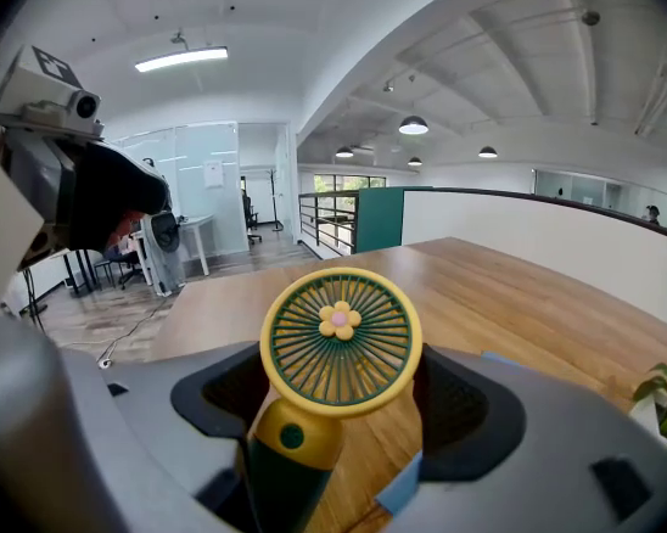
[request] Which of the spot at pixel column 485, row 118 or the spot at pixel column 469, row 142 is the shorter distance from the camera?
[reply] The spot at pixel column 485, row 118
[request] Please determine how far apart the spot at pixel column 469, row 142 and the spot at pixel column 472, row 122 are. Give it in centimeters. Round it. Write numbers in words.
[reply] Sixty-eight centimetres
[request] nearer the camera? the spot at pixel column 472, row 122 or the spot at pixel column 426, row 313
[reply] The spot at pixel column 426, row 313
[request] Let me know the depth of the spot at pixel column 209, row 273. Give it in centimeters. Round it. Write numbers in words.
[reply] Two hundred forty-four centimetres
